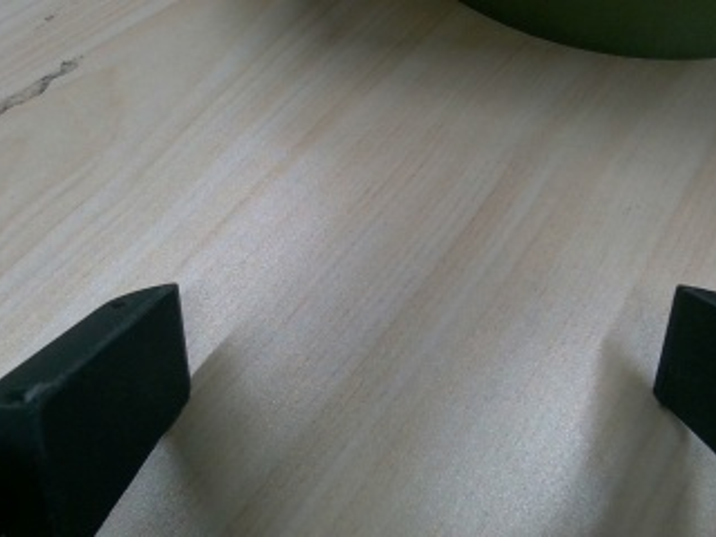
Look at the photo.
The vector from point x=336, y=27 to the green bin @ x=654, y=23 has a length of 9.0 cm.
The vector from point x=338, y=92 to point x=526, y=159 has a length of 5.5 cm.
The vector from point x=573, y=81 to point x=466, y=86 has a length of 3.1 cm.
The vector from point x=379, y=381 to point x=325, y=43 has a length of 10.2 cm.
